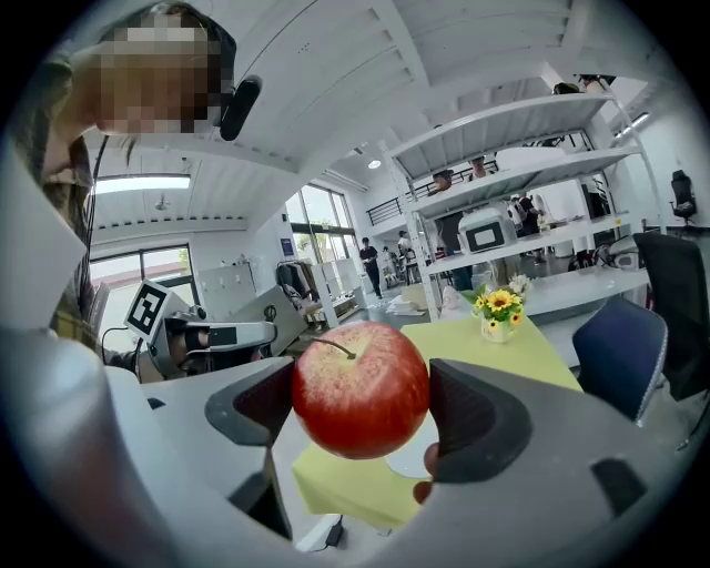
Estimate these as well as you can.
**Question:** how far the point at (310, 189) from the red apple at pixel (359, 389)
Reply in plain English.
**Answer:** Measured in 3D, the distance from the point at (310, 189) to the red apple at pixel (359, 389) is 6.38 m.

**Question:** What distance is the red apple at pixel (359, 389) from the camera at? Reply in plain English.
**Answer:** The z-distance from the camera to the red apple at pixel (359, 389) is 0.06 m.

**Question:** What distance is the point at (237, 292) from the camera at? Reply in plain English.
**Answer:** In this image, the depth of the point at (237, 292) is roughly 2.54 m.

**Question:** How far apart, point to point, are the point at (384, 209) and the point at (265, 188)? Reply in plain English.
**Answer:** A straight line from the point at (384, 209) to the point at (265, 188) would be 5.52 m long.

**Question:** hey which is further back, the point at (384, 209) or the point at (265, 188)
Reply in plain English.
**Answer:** Seen from the camera, of the point at (384, 209) and the point at (265, 188) the further one is the point at (384, 209).

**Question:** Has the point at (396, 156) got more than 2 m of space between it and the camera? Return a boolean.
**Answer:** false

